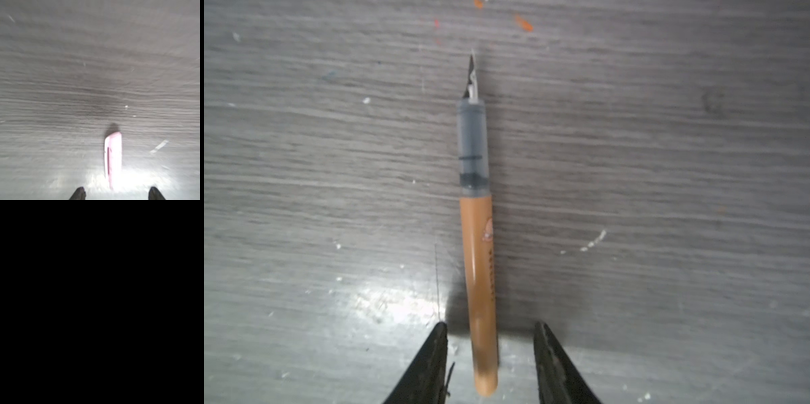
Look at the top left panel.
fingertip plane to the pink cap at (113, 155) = 1.8 inches.
